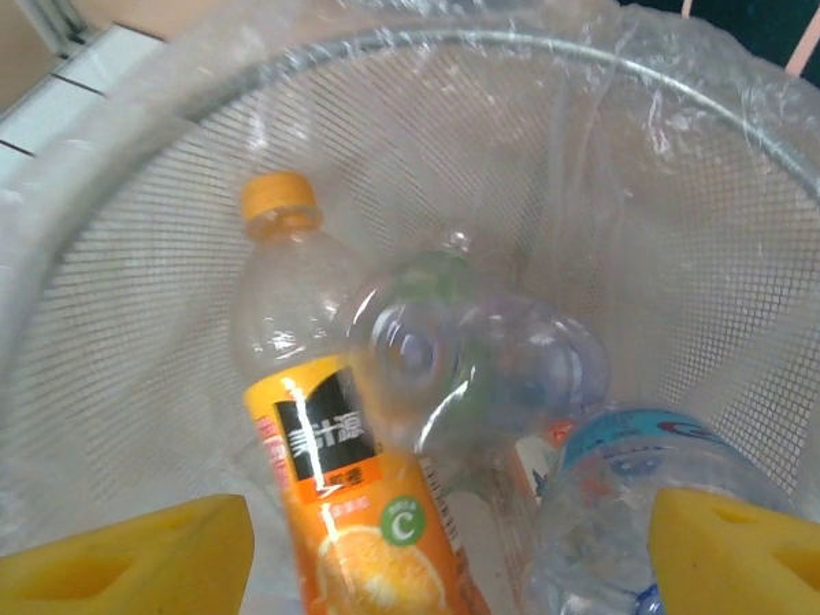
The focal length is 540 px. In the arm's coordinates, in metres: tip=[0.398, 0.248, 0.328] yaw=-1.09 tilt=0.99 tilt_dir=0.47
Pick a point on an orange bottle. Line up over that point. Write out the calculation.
Orange bottle: pixel (342, 493)
Spot straight below the gripper: (445, 572)
Gap right in the picture ~ -0.033 m
Gap up in the picture ~ 0.023 m
Picture right, in the arm's axes = (cos(yaw), sin(yaw)) = (cos(-1.09), sin(-1.09)) = (0.462, -0.887)
Picture up, in the arm's axes = (-sin(yaw), cos(yaw)) = (0.887, 0.462)
Move = gap right * picture right + gap up * picture up = -0.033 * (0.462, -0.887) + 0.023 * (0.887, 0.462) = (0.005, 0.040) m
Target = tip + move = (0.398, 0.248) + (0.005, 0.040) = (0.403, 0.288) m
Distance to move = sqrt(0.005**2 + 0.040**2) = 0.040 m
Lined up before moving (within 0.02 m)? 0.040 >= 0.02, so no
